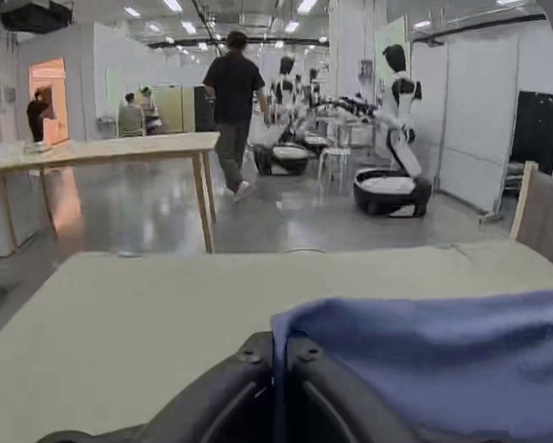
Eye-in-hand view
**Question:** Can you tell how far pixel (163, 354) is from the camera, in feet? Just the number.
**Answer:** 2.1

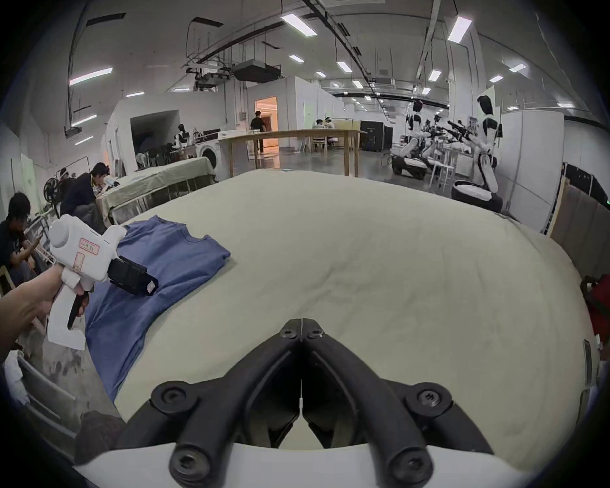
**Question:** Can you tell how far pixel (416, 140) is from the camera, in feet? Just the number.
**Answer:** 8.8

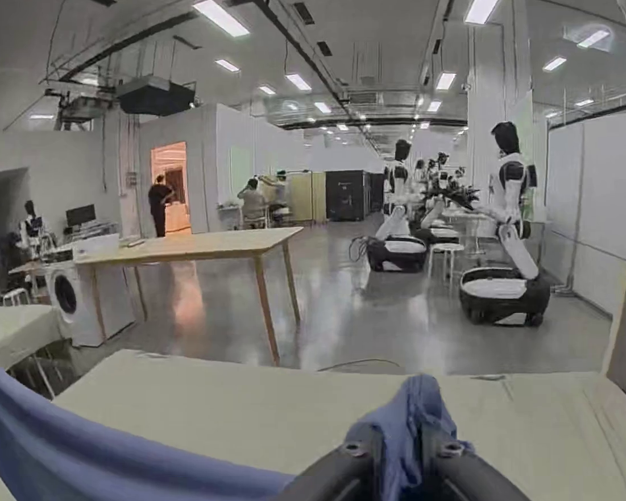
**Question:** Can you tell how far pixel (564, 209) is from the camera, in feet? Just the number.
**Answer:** 8.6

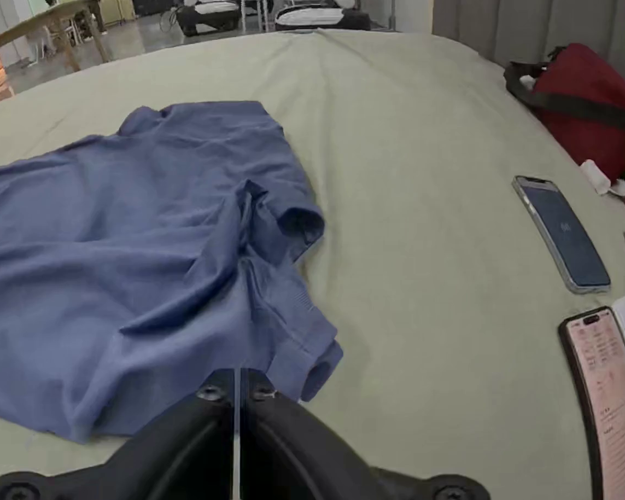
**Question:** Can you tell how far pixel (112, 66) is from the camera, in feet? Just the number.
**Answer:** 2.1

